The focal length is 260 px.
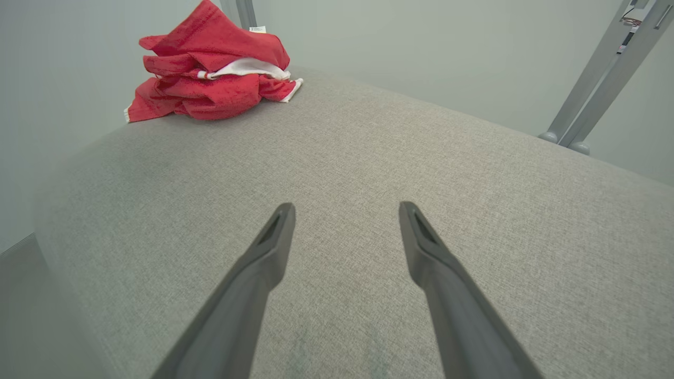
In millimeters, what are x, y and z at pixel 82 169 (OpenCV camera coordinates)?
(-344, -24, 338)

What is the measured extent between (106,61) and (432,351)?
2.868 ft

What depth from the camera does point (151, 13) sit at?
0.64 metres

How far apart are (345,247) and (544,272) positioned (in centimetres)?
16.4

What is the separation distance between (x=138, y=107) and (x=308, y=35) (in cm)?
59.2

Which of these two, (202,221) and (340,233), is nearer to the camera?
(340,233)

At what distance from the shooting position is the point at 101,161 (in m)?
0.34

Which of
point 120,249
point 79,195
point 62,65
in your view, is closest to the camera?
point 120,249

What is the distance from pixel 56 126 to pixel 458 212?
86.4 centimetres

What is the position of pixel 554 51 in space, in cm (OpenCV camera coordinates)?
(43.2, -27.1, 49.3)

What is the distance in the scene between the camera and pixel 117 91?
656 millimetres

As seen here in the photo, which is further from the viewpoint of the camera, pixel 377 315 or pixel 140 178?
pixel 140 178

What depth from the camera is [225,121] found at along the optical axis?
1.244 feet

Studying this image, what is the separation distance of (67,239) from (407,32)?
0.75m

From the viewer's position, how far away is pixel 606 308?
0.18m

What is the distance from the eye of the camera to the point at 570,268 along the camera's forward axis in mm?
206

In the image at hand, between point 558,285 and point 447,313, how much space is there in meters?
0.20

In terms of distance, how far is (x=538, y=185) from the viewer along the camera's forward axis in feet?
0.90

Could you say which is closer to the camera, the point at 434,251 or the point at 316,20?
the point at 434,251

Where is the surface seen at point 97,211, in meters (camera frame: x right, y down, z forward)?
(-0.274, 0.028, 0.287)

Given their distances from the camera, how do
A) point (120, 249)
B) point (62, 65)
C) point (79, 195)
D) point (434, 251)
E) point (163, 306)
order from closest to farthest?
point (434, 251) → point (163, 306) → point (120, 249) → point (79, 195) → point (62, 65)

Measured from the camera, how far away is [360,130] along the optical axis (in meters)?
0.35

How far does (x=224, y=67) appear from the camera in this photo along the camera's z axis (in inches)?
13.43
